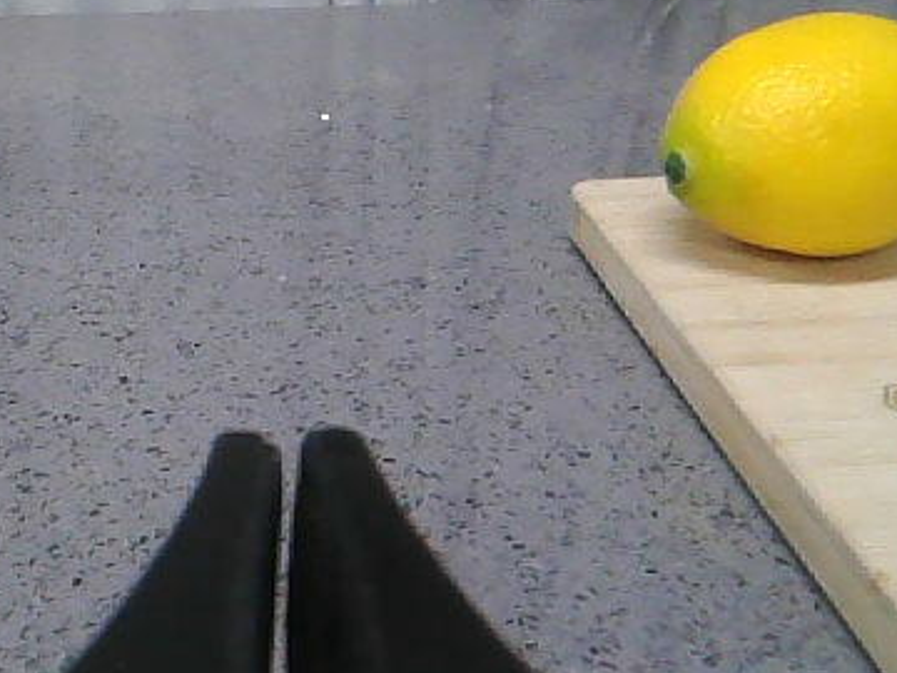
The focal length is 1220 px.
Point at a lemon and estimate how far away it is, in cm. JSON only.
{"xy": [823, 133], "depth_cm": 30.7}
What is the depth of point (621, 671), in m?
0.224
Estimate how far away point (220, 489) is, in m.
0.099
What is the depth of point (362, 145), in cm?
48.9
